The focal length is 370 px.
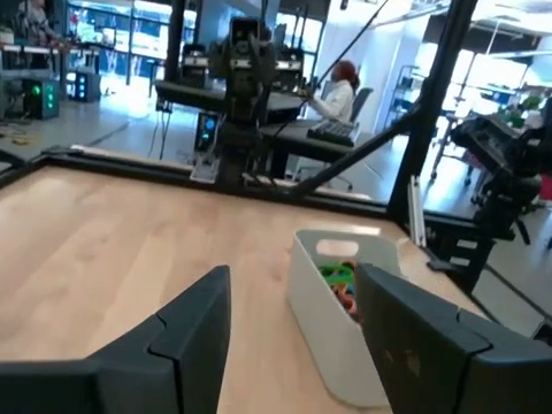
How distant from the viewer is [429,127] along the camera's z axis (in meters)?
0.746

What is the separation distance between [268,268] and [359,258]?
12.0cm

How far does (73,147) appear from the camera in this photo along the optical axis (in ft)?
2.546

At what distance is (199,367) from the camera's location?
6.9 centimetres

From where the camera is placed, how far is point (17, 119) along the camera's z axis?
11.877 ft

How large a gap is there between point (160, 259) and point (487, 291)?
2607 millimetres

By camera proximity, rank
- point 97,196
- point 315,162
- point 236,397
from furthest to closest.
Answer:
point 315,162, point 97,196, point 236,397

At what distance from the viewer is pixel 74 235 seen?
47.6cm

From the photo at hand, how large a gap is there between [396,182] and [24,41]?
437.6cm

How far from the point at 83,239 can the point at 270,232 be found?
0.284 meters

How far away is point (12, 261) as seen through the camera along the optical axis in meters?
0.395

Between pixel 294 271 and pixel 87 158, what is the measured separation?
0.548 m

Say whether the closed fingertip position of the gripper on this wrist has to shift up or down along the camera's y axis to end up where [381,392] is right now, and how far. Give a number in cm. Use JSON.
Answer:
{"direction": "down", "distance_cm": 13.1}

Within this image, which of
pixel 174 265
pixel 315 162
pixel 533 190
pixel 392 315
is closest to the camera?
pixel 392 315

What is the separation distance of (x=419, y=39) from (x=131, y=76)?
10.940 ft

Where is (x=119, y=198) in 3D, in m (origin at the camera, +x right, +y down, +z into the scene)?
(-0.268, -0.014, 0.620)

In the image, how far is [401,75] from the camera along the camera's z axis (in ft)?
14.208

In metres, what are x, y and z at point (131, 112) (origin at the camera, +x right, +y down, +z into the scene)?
(-1.785, -1.170, 4.510)

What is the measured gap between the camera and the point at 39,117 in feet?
12.308

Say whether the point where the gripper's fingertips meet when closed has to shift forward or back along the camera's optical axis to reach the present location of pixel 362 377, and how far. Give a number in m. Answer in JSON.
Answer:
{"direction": "forward", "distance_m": 0.193}

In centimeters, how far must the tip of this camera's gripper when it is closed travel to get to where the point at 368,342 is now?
2.8

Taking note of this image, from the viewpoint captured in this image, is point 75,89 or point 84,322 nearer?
point 84,322

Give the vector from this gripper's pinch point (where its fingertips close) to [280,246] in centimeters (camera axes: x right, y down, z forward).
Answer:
(0.1, 4.1, 46.8)

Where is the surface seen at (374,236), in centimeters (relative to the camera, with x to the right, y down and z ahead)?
(12.2, 3.7, 47.0)

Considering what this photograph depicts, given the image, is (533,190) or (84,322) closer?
(84,322)

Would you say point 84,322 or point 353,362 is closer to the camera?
point 353,362

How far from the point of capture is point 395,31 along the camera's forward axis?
13.960 ft
